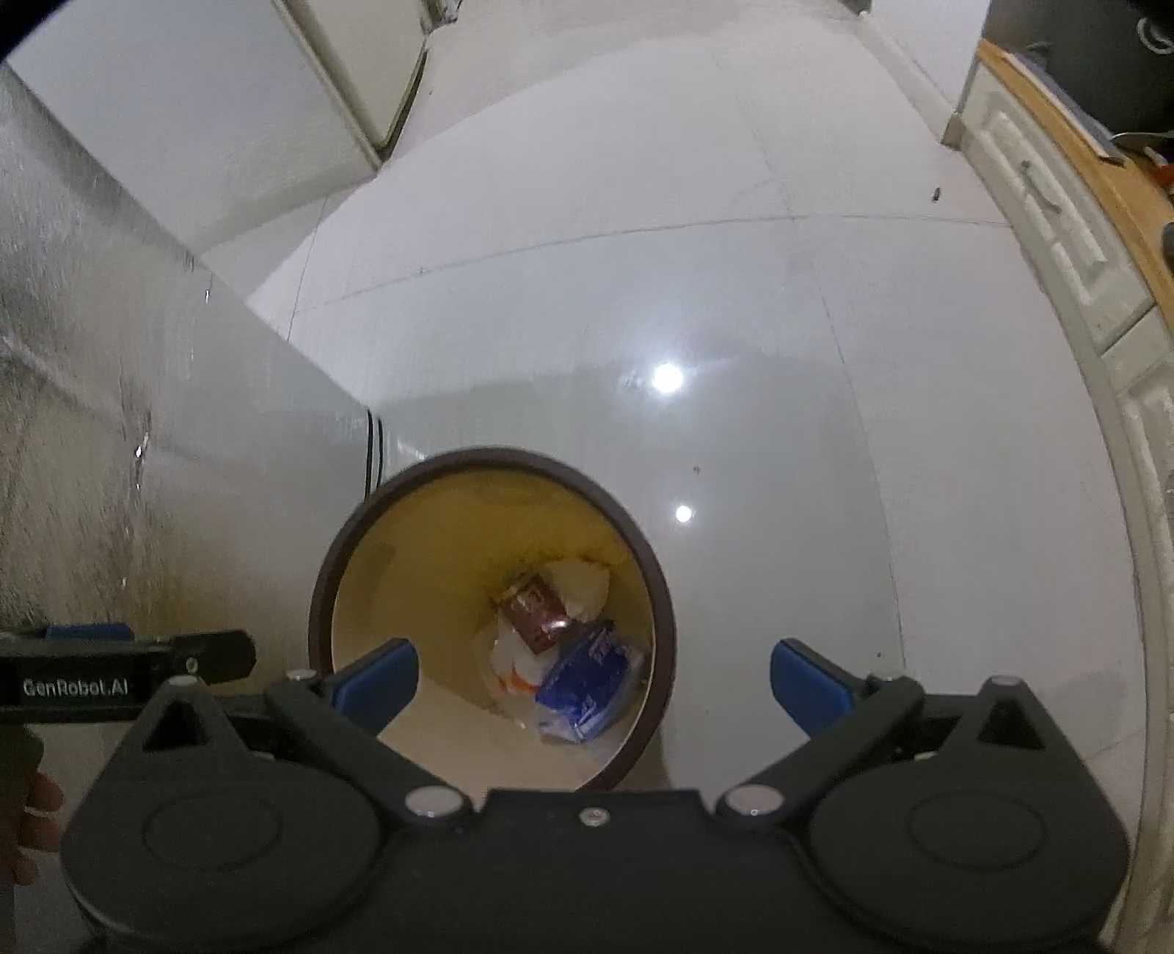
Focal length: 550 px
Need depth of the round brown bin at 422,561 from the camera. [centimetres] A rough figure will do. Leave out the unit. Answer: 44
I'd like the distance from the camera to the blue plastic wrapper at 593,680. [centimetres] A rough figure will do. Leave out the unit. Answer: 53
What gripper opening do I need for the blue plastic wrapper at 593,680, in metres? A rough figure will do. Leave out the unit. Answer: 0.08
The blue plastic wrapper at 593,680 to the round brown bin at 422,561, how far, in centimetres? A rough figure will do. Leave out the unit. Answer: 21
